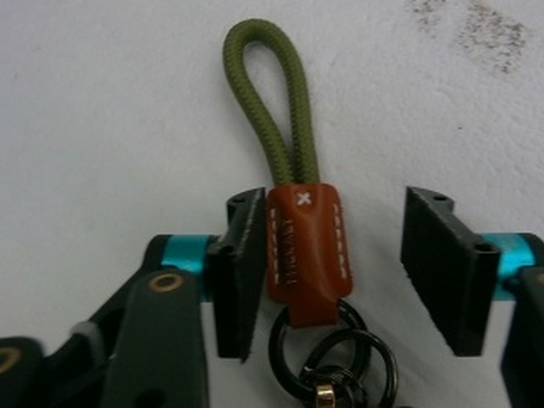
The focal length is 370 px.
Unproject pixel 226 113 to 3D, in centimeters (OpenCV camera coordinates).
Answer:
(-1.6, -3.3, 13.4)

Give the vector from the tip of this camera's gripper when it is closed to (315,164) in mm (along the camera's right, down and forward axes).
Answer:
(-2, -19, 8)

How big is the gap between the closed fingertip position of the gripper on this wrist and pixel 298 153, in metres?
0.03

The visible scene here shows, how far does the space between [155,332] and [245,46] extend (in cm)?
11.5

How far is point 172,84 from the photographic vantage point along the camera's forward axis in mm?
141

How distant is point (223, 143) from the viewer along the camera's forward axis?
0.13 metres

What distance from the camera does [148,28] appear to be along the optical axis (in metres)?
0.15

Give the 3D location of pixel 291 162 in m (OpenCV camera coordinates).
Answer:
(0.007, -0.014, 0.125)

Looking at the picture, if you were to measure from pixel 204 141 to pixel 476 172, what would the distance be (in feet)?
0.30

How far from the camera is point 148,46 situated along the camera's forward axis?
14.7cm

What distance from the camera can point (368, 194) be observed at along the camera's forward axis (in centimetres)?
11.7

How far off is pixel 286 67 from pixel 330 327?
8.9cm

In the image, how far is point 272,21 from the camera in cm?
14.1

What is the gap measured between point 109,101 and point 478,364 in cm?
15.2

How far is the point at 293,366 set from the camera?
0.11 meters

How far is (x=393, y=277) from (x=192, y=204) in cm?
6.9

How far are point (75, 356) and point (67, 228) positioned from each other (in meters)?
0.08

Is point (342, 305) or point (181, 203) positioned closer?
point (342, 305)

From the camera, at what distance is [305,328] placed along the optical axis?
11.3 cm

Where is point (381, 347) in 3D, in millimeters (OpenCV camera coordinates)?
(31, 40, 101)

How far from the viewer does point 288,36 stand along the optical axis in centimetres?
13.8

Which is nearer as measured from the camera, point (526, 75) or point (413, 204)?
point (413, 204)

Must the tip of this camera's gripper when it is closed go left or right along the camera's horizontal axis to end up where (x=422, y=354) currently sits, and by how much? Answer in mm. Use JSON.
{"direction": "right", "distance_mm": 27}

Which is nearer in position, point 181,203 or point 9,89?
point 181,203

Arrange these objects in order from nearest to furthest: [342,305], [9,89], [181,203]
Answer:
[342,305] → [181,203] → [9,89]

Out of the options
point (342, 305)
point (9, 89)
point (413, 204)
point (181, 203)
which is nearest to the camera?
point (413, 204)

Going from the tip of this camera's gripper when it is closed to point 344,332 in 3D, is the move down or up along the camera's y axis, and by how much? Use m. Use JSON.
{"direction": "down", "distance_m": 0.031}
